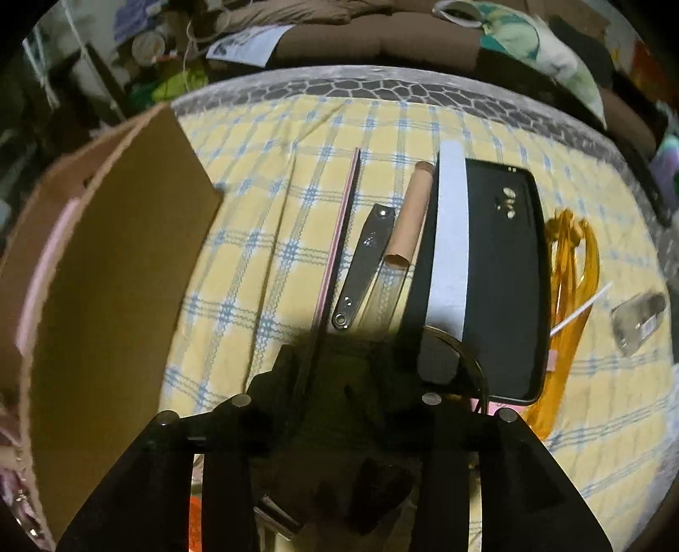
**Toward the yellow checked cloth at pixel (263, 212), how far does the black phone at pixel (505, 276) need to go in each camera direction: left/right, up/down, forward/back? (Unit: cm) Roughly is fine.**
left: 14 / up: 4 / forward: 4

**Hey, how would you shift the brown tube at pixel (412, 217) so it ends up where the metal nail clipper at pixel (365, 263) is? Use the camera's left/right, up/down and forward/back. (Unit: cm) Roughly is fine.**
left: 3 / down: 3 / back: 0

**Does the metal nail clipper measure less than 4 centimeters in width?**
yes

